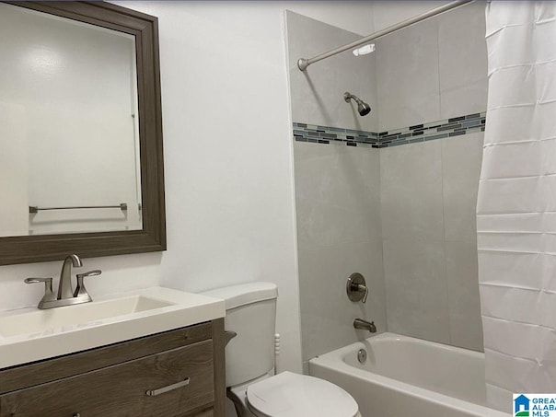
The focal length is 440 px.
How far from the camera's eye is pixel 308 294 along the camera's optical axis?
7.39 feet

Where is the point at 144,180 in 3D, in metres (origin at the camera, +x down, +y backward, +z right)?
(-0.10, -1.65, -0.50)

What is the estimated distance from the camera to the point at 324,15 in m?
2.38

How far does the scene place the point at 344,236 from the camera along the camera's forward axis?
2439mm

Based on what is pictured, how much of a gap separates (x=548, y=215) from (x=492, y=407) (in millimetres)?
660

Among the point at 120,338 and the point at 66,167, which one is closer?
the point at 120,338

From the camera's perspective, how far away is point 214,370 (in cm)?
134

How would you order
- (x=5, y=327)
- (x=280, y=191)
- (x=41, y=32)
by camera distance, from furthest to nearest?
1. (x=280, y=191)
2. (x=41, y=32)
3. (x=5, y=327)

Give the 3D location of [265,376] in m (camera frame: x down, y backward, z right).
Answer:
(0.71, -1.87, -0.05)

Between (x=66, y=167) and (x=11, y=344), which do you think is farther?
(x=66, y=167)

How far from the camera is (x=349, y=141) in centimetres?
249

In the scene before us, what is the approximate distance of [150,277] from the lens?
1663 mm

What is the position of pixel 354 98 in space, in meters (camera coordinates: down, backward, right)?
(-0.61, -2.42, 0.42)

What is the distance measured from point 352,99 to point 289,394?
162cm

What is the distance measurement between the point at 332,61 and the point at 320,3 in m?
0.39

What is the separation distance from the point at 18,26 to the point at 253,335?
1.36m

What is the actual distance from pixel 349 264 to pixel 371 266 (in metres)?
0.21

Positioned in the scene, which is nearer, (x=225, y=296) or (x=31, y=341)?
(x=31, y=341)

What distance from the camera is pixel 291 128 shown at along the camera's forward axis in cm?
219

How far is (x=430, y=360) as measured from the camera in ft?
7.84

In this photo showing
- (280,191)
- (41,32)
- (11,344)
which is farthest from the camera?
(280,191)

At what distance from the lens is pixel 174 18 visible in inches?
69.5

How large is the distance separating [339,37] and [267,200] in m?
1.07
